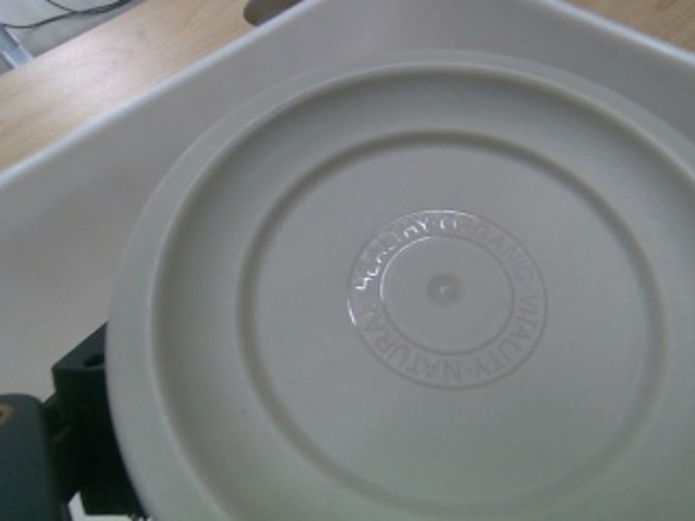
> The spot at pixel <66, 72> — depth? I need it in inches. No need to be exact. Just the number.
12
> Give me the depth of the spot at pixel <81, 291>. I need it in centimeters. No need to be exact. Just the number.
13
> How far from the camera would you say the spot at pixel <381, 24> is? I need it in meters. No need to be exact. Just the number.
0.15
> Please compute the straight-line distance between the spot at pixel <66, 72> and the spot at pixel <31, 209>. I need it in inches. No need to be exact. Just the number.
9
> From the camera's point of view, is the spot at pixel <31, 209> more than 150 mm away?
No
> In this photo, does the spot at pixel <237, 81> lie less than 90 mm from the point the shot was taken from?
No
